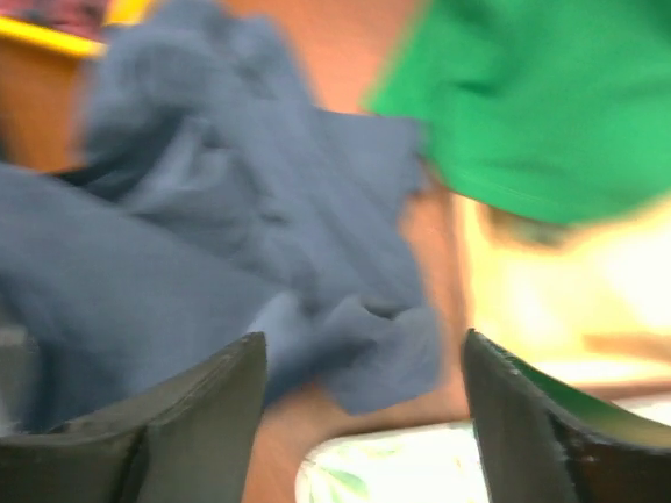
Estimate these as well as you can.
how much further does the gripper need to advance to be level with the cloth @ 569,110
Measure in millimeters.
205 mm.
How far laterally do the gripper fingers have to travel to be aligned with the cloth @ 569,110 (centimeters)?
13.7 cm to the right.
